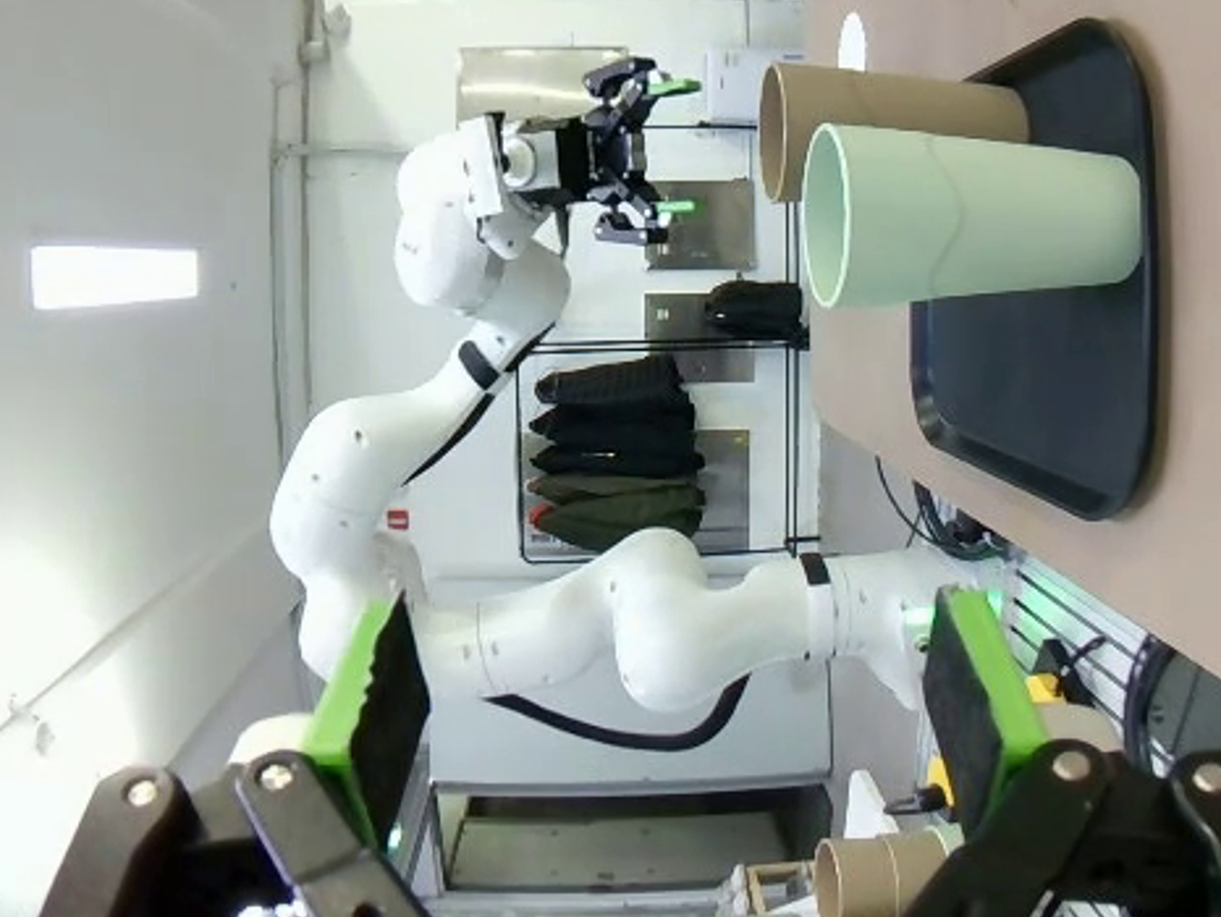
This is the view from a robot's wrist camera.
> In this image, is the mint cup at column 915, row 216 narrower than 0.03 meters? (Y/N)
N
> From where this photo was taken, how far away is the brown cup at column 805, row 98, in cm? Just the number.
52.2
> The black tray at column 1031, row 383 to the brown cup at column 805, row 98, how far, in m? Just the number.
0.221
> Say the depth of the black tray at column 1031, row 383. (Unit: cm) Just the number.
55.2
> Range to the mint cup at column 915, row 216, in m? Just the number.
0.397
